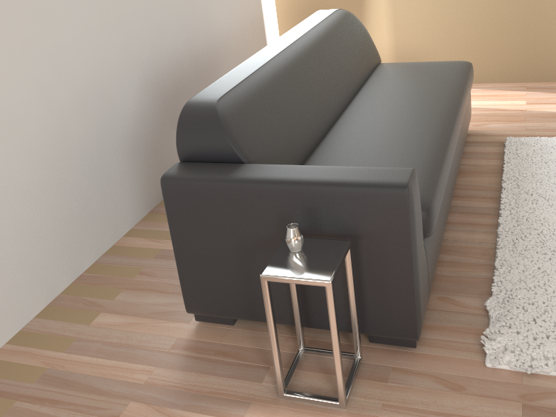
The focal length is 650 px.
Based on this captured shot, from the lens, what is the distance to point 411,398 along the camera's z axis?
2.18 m

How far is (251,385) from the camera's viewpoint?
2.33 m

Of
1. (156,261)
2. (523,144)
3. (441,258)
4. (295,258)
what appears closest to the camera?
(295,258)

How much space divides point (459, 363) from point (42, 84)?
200cm

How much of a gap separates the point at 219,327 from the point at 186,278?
0.25m

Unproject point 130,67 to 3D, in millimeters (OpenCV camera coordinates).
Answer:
(-778, -742, 3374)

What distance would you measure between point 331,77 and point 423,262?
133cm

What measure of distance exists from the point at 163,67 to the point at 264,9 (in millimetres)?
1637

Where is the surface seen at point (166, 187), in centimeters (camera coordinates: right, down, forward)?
(-40, -8, 238)

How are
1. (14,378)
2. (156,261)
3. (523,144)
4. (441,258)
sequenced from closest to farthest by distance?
1. (14,378)
2. (441,258)
3. (156,261)
4. (523,144)

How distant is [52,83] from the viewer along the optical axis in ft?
9.31

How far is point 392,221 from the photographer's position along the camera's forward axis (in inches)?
83.5

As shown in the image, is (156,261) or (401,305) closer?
(401,305)

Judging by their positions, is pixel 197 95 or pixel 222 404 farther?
pixel 197 95

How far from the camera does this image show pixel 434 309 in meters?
2.56

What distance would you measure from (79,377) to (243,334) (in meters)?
0.61

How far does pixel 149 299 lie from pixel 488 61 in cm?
328

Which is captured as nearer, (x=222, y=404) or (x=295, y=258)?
(x=295, y=258)

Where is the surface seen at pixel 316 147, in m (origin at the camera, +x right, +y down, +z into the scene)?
(0.17, -0.27, 2.90)

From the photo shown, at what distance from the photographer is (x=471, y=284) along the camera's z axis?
2.67m

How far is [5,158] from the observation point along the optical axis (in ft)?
8.61

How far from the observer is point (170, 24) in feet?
12.2

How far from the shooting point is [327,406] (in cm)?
220
